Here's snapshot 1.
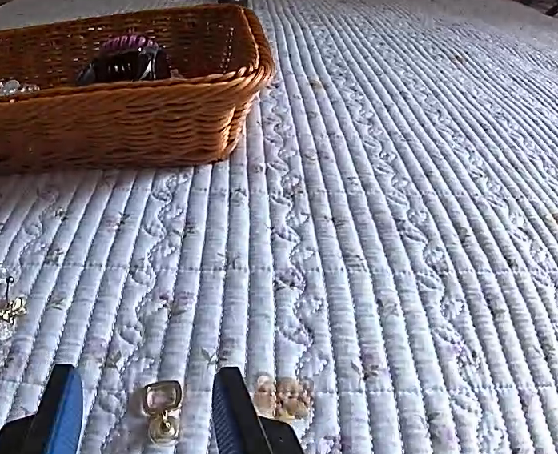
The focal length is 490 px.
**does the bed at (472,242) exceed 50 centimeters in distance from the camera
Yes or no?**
No.

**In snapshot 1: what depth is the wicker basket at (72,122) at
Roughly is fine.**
Depth: 24 centimeters.

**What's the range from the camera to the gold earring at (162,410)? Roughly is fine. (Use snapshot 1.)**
Roughly 16 centimeters.

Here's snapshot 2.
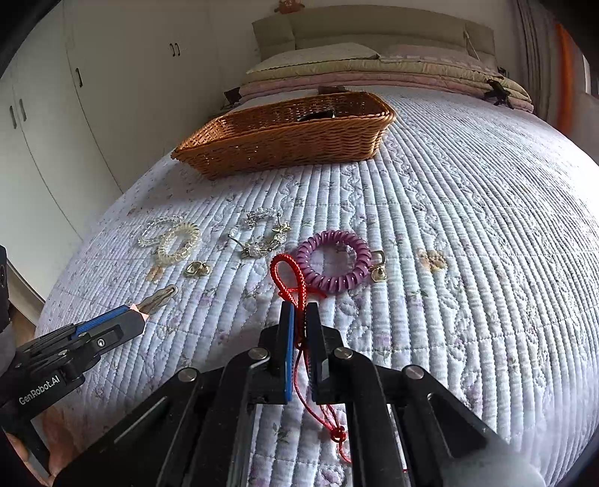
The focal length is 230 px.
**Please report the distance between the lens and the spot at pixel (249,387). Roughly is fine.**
It's roughly 6 centimeters from the lens.

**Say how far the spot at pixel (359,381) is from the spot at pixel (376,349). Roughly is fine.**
They're about 6 centimeters apart.

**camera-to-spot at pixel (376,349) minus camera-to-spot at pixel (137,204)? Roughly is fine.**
Something like -21 centimeters.

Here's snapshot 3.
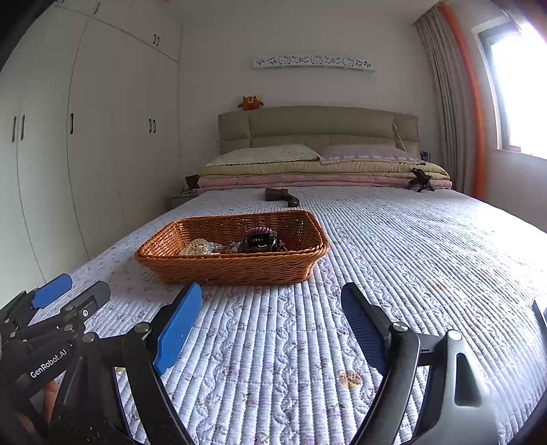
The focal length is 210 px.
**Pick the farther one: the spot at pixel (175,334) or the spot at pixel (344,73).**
The spot at pixel (344,73) is the more distant one.

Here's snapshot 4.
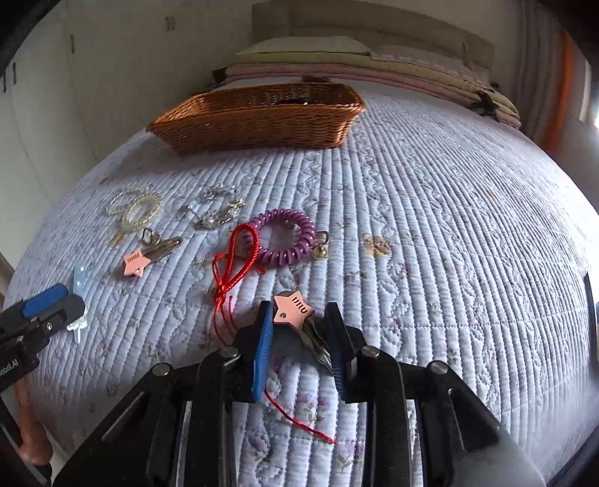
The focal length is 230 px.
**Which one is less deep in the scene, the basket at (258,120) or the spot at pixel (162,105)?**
The closer one is the basket at (258,120).

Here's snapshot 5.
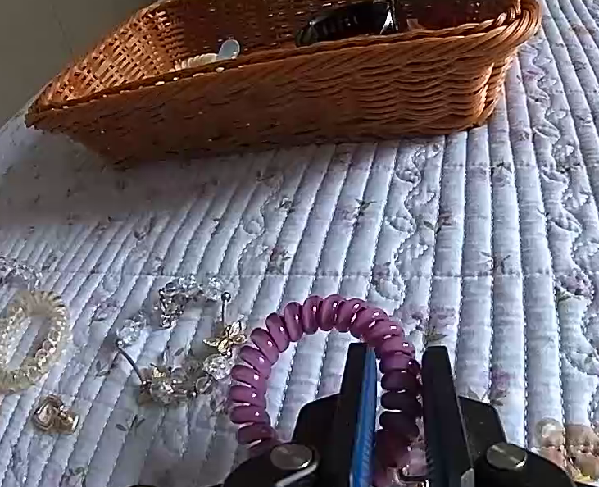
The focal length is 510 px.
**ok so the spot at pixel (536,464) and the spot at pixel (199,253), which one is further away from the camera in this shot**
The spot at pixel (199,253) is the farther one.

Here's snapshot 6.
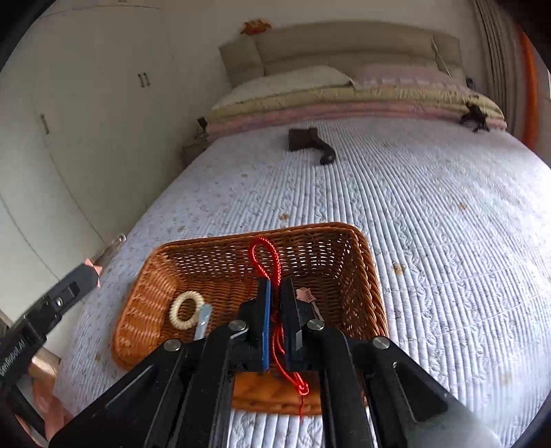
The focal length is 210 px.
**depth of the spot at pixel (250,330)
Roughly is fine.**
About 8 centimeters.

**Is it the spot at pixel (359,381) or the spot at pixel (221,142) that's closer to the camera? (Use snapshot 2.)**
The spot at pixel (359,381).

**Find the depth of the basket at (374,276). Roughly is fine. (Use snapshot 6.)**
Its depth is about 17 centimeters.

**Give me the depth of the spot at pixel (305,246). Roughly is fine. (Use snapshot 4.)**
That's 15 centimeters.

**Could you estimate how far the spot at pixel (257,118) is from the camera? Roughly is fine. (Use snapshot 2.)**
Around 36 centimeters.

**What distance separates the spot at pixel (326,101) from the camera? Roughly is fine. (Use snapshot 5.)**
Roughly 22 centimeters.

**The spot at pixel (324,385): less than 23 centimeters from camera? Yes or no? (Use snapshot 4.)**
Yes.

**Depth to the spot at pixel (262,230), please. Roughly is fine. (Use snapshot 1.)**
That's 24 centimeters.

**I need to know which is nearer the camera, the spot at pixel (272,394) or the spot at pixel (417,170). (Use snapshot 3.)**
It looks like the spot at pixel (272,394) is nearer.

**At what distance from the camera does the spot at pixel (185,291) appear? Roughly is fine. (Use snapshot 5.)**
It's roughly 21 centimeters from the lens.

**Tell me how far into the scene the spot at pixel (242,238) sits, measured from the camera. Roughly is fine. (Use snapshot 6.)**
Approximately 25 centimeters.

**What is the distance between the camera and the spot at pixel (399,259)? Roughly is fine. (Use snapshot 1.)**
Maybe 23 centimeters.

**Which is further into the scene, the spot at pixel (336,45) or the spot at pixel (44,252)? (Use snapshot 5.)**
The spot at pixel (44,252), I'd say.

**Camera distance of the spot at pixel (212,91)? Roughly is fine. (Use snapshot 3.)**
It's about 172 centimeters away.

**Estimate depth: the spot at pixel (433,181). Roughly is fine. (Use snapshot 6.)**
I'd estimate 35 centimeters.

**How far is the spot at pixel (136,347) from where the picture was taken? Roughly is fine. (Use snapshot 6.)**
Roughly 19 centimeters.

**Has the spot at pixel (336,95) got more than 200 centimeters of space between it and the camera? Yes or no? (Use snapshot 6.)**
No.

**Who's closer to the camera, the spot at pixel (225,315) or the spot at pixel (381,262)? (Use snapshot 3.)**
The spot at pixel (225,315) sits closer.

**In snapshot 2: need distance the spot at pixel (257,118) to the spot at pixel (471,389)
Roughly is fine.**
It's about 45 centimeters.

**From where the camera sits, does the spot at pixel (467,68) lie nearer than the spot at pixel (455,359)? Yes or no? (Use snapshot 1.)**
No.

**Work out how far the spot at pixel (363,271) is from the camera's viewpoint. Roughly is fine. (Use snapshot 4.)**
It's about 15 centimeters away.

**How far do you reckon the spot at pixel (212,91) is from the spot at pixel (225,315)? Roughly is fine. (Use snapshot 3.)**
215 centimeters or so.

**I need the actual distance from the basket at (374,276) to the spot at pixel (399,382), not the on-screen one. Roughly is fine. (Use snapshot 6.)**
Looks like 14 centimeters.

